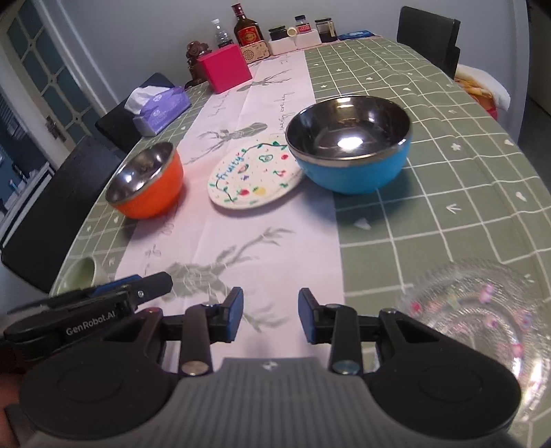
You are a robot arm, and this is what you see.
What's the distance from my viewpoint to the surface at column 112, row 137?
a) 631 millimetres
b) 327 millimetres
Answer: a) 631 millimetres
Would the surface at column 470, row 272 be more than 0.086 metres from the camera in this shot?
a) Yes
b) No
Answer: a) Yes
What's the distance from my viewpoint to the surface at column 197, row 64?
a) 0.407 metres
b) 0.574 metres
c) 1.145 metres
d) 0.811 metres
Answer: d) 0.811 metres
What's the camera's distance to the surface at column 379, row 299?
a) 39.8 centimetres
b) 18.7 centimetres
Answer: b) 18.7 centimetres
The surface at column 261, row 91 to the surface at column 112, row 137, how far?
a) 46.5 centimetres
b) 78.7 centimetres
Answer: a) 46.5 centimetres
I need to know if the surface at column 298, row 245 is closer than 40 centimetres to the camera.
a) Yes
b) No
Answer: a) Yes
